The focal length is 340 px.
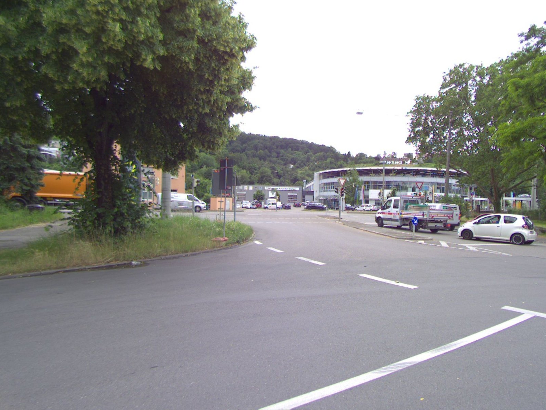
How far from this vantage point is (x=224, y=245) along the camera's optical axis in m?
13.0

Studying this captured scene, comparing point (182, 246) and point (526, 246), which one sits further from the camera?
point (526, 246)

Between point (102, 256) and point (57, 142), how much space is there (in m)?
3.67

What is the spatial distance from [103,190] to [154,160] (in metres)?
4.68

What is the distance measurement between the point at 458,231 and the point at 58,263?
18.0m

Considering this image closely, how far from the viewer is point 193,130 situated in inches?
491

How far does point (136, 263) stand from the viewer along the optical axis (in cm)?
960

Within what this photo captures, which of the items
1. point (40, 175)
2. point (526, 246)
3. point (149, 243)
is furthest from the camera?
point (40, 175)

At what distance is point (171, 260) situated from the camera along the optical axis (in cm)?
935

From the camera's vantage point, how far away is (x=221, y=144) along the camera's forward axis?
13.8 m

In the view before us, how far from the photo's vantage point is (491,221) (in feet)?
54.4

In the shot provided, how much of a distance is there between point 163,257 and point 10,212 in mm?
13391

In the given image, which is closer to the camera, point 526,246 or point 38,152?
point 526,246

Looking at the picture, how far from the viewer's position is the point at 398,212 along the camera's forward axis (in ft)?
75.9

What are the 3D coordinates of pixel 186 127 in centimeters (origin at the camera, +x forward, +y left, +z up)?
(1360, 343, 294)

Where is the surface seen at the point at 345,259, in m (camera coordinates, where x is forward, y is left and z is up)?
(9.46, -2.07, -1.49)

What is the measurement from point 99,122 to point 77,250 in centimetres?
403

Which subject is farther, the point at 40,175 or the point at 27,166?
the point at 40,175

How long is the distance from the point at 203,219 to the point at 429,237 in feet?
38.1

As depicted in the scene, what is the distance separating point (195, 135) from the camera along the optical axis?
13.1m

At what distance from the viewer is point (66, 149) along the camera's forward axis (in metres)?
10.1

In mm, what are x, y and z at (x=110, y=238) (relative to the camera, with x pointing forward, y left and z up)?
(10250, 4818, -976)

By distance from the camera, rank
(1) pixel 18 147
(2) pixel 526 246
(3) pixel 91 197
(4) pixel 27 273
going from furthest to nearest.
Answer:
(1) pixel 18 147, (2) pixel 526 246, (3) pixel 91 197, (4) pixel 27 273
